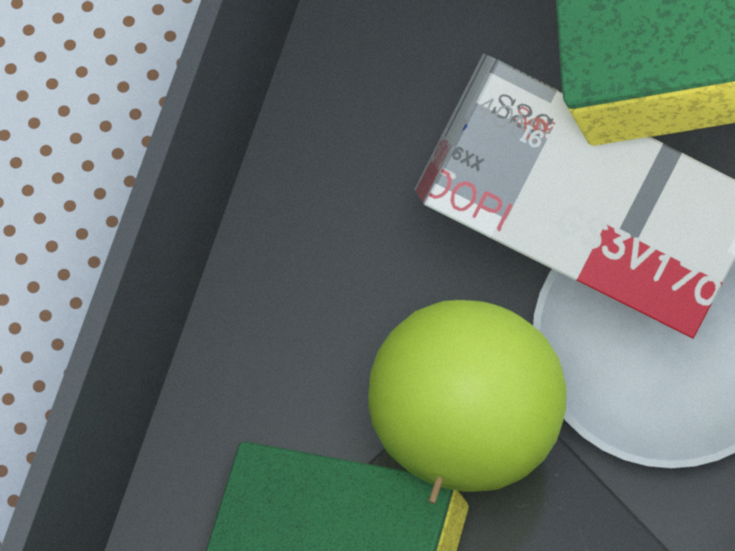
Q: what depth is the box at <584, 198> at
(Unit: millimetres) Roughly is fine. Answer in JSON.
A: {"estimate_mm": 1091}
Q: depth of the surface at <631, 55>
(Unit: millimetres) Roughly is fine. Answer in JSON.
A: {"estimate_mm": 1051}
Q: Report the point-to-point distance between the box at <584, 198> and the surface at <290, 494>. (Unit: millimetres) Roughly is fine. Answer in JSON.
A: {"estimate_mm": 170}
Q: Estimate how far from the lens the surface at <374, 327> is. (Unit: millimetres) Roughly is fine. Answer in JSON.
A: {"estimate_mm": 1187}
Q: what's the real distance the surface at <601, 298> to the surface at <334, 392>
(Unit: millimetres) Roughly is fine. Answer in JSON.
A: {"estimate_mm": 120}
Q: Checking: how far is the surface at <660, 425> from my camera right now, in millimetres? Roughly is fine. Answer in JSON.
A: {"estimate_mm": 1167}
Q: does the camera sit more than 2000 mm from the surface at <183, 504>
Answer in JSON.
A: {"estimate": false}
